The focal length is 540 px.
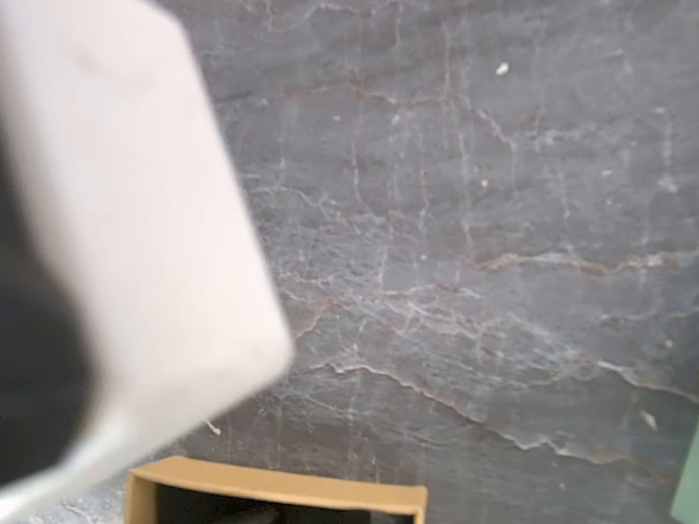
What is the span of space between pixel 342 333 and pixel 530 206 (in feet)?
0.18

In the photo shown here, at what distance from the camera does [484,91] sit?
6.19 inches

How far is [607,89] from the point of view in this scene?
15.1 cm

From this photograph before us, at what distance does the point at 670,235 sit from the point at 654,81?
0.04 m

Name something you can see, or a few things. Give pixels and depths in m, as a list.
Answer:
- open tan cardboard box [271, 486]: 0.131 m

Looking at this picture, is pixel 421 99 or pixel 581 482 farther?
pixel 421 99

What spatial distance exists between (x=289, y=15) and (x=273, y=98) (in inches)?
0.94

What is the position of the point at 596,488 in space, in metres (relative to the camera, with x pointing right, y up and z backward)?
(0.057, -0.051, -0.136)

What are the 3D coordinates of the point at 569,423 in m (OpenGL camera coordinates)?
(0.052, -0.038, -0.140)

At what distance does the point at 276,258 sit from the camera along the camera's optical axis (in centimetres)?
16.2

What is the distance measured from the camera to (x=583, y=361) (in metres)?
0.14

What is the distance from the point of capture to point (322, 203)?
16.1cm

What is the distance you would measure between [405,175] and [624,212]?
0.173 ft

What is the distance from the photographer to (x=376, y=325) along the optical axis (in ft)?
0.50

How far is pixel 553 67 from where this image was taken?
155 millimetres

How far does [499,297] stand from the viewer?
0.485 feet
